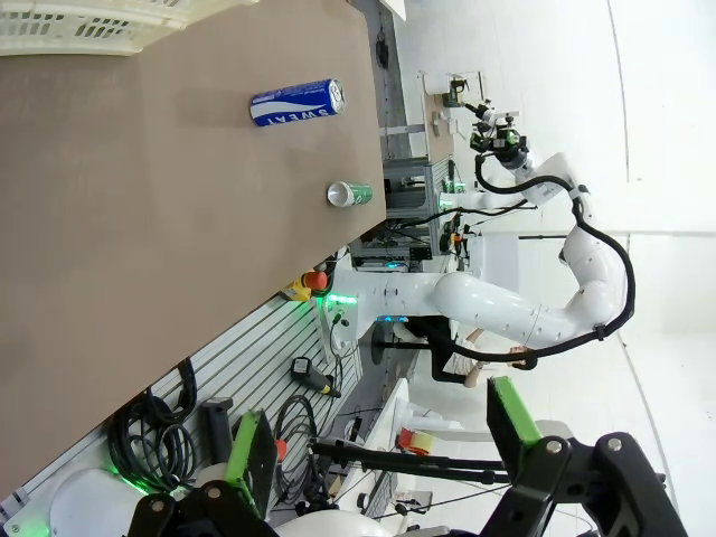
So how far away from us is the spot at pixel (93, 435) in this picture? (in cm) Answer: 40.8 centimeters.
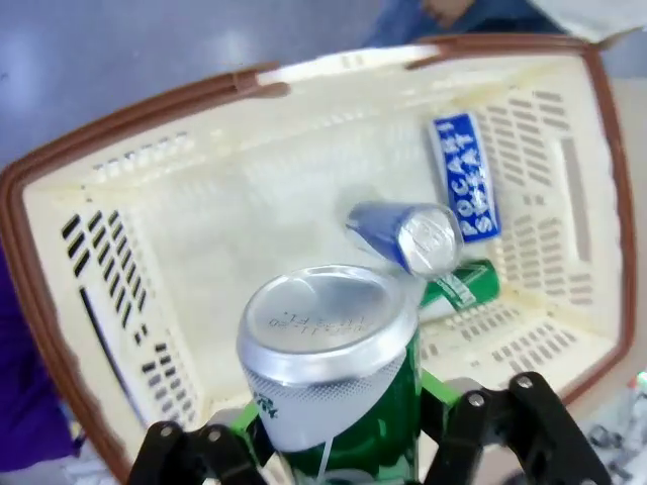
So how far away from us is the spot at pixel (518, 60) in this picture? (in cm) Answer: 19.9 centimeters.
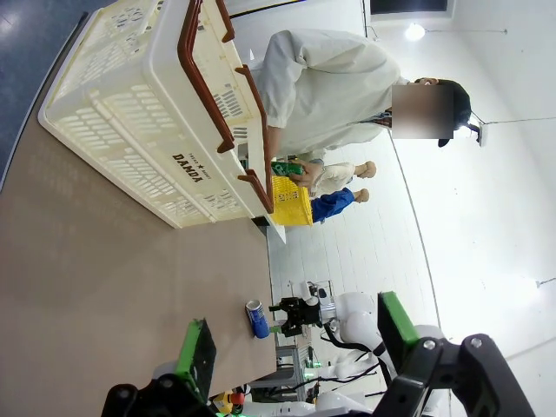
So how far away from us is the spot at pixel (315, 227) in this picture? (in cm) Answer: 519.6 centimeters.
